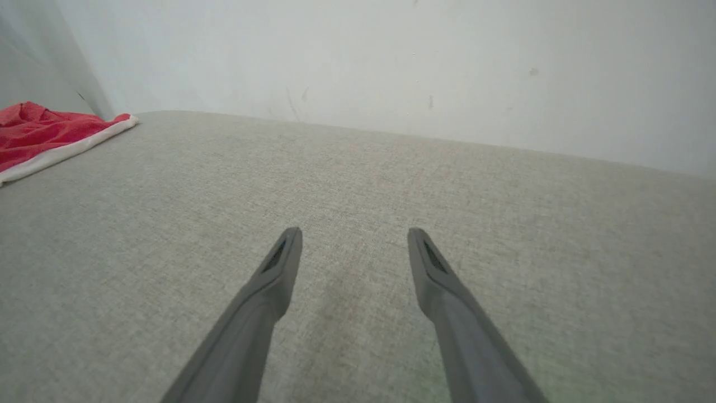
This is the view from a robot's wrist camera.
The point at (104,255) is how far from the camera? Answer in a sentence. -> The range from the camera to the point at (104,255) is 14.4 centimeters.
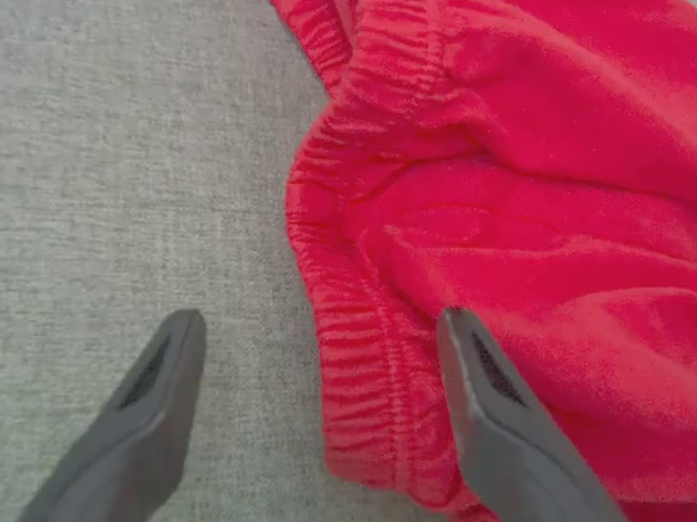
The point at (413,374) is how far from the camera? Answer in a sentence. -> The range from the camera to the point at (413,374) is 12.0 centimeters.
